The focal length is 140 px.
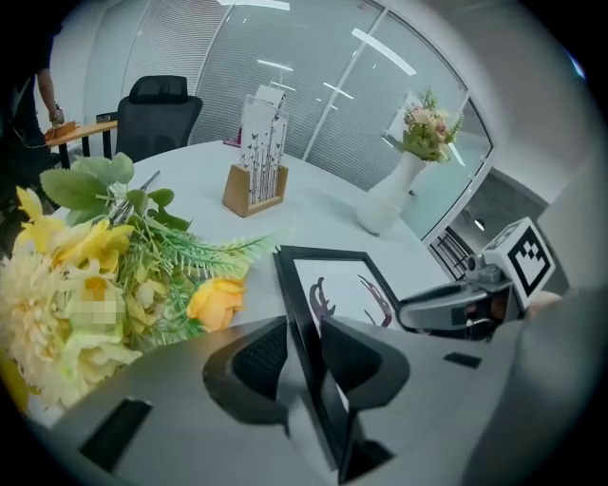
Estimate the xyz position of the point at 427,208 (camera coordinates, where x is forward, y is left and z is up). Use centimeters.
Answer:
(165.2, -177.9, 53.1)

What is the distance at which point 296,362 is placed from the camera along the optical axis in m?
0.098

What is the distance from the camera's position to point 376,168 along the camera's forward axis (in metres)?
1.178

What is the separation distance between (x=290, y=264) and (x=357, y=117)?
138.4cm

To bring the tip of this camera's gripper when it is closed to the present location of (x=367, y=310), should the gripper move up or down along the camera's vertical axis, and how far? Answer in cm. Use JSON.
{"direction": "down", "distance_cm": 2.0}

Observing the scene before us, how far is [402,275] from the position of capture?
254 mm

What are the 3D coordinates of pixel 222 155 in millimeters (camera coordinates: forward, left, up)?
(337, 231, 258)

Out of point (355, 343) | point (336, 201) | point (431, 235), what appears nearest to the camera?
point (355, 343)

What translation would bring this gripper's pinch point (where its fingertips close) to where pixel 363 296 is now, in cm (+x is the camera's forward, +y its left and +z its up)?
(4.4, -6.1, -0.7)

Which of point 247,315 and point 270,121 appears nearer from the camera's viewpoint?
point 247,315

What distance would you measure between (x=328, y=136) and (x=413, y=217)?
1749 mm

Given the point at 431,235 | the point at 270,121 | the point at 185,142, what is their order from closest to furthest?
the point at 270,121 < the point at 185,142 < the point at 431,235

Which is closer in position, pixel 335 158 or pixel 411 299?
pixel 411 299

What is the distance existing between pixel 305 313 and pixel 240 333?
61 millimetres

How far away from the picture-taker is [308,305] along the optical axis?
0.125 meters

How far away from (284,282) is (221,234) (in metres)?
0.088

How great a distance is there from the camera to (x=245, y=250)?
0.096m

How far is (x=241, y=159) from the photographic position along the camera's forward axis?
14.6 centimetres

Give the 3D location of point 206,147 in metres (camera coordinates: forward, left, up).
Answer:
(0.345, 0.303, 0.306)

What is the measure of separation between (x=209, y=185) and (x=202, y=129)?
1364mm

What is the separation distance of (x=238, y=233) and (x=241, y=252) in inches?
2.90

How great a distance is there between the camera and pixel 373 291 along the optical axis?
6.53 inches

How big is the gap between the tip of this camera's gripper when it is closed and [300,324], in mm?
17

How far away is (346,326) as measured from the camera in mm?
82

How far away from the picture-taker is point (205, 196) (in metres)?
0.181

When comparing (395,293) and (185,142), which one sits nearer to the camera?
(395,293)

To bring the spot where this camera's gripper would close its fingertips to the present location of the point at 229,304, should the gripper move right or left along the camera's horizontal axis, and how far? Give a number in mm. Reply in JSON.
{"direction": "left", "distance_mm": 49}
